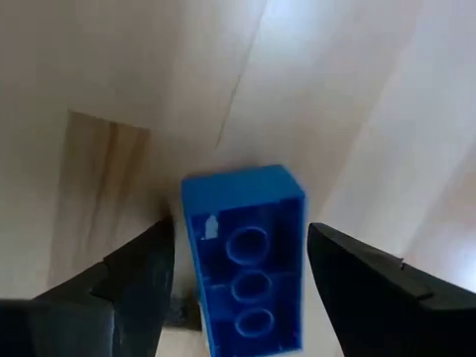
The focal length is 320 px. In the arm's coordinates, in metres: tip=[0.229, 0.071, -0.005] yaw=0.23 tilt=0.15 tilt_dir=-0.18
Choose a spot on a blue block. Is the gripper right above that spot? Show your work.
Blue block: pixel (245, 258)
Spot straight below the gripper: (246, 235)
Gap right in the picture: about -0.005 m
Gap up in the picture: about 0.004 m
Picture right, in the arm's axes = (cos(yaw), sin(yaw)) = (cos(0.23), sin(0.23)) = (0.974, 0.228)
Picture up, in the arm's axes = (-sin(yaw), cos(yaw)) = (-0.228, 0.974)
Move = gap right * picture right + gap up * picture up = -0.005 * (0.974, 0.228) + 0.004 * (-0.228, 0.974) = (-0.006, 0.003) m
Goal = tip + move = (0.229, 0.071) + (-0.006, 0.003) = (0.223, 0.074) m
Length of the move = sqrt((-0.006)^2 + 0.003^2) = 0.007 m
Lined up (within 0.02 m)? 0.007 < 0.02, so yes
